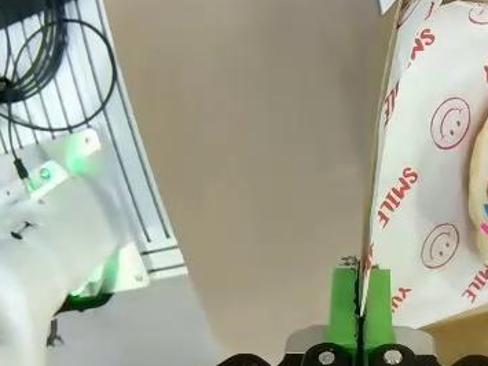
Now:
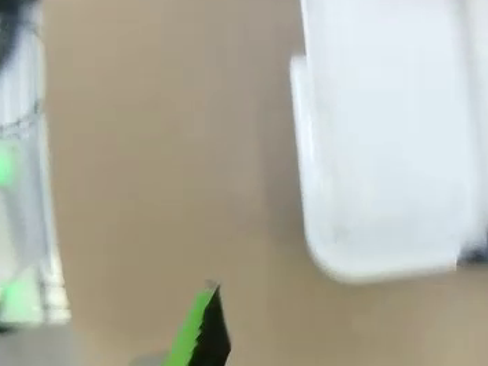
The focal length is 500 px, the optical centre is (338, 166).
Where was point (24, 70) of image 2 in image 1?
[83, 64]
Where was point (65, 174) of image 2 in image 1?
[173, 186]
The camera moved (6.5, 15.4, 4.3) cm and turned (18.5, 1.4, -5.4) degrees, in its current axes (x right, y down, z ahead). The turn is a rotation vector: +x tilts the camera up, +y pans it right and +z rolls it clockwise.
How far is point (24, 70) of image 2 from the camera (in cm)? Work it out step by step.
In image 1: (83, 64)
Lens distortion: too large to triangulate
Depth: about 55.7 cm
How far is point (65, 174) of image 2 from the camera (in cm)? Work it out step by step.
In image 1: (173, 186)
Lens distortion: too large to triangulate
Depth: about 42.3 cm
